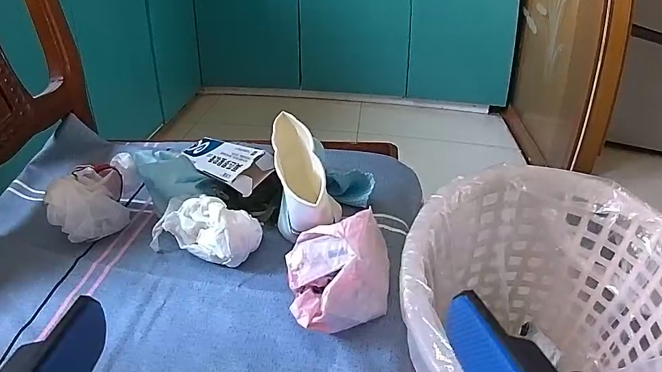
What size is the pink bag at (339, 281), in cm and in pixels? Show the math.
Physical size ≈ 6.7 cm
Edges: (320, 226), (355, 326)
Apparent size = √((355 − 320)² + (326 − 226)²) = 106 px
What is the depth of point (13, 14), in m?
0.705
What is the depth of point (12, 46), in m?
0.720
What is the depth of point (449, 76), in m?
1.519
